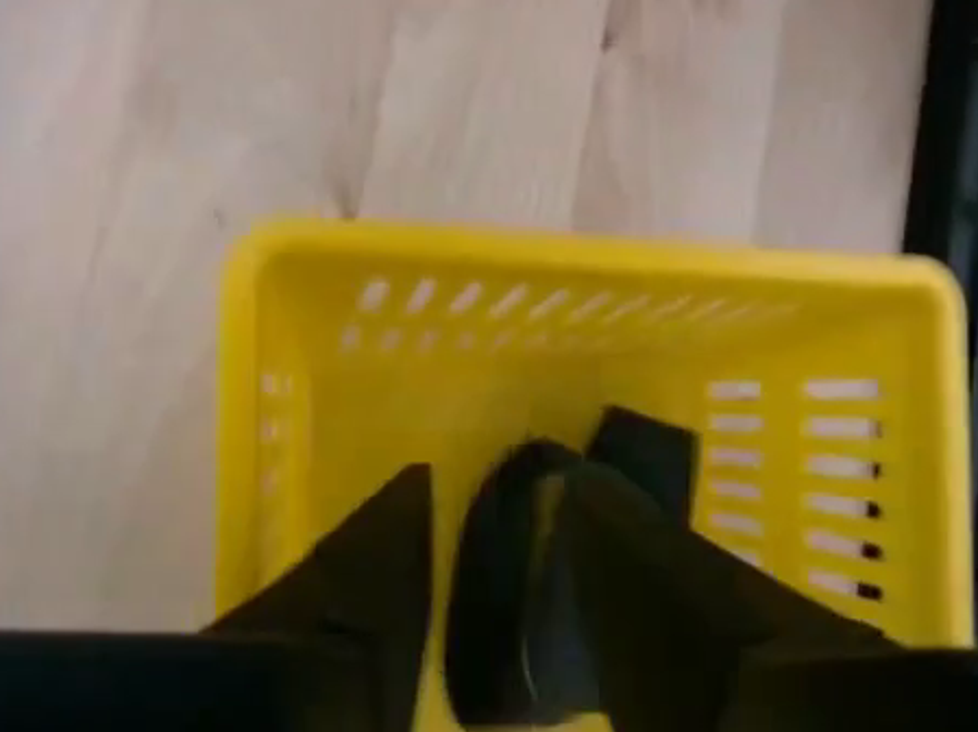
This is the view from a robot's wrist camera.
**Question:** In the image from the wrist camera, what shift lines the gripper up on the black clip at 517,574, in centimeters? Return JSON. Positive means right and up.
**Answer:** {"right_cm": 0.5, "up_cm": -1.8}

